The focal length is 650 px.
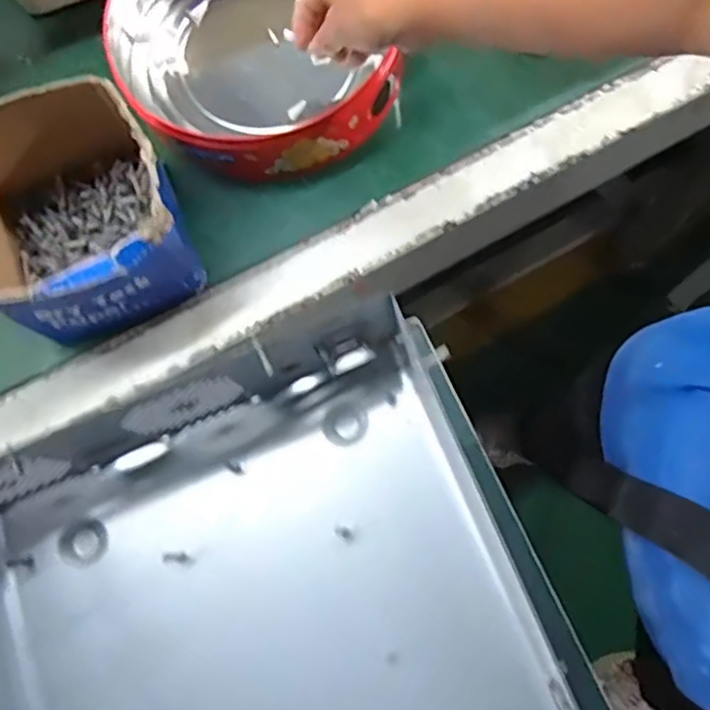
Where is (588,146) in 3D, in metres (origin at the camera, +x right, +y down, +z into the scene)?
(0.204, -0.182, 0.539)

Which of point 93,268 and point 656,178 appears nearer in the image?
point 93,268

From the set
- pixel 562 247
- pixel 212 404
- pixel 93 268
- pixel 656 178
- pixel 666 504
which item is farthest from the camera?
pixel 562 247

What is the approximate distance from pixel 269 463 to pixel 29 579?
178 mm

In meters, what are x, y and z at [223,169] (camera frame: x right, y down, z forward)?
(-0.113, -0.163, 0.572)

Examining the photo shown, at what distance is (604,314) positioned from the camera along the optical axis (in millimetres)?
1279

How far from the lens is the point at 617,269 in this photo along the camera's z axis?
1224 mm

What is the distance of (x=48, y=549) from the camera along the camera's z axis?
49.7cm

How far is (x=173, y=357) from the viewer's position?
52.5 centimetres

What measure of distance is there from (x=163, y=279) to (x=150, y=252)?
47mm

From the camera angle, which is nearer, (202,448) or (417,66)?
(202,448)

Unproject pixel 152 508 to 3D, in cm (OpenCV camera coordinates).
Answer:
(-14.4, 10.9, 50.0)

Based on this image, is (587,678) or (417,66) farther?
(417,66)

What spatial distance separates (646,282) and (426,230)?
33.63 inches

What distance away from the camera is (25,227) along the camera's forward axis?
54.4cm

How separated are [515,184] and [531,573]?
30.7cm

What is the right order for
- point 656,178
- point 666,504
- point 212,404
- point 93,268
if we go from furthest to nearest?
1. point 656,178
2. point 212,404
3. point 93,268
4. point 666,504

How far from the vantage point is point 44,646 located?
476 mm

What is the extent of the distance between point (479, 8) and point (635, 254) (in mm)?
956

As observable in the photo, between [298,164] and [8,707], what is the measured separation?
422 millimetres

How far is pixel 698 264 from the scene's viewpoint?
1.167 metres

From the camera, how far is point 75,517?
496mm

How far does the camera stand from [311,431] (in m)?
0.498
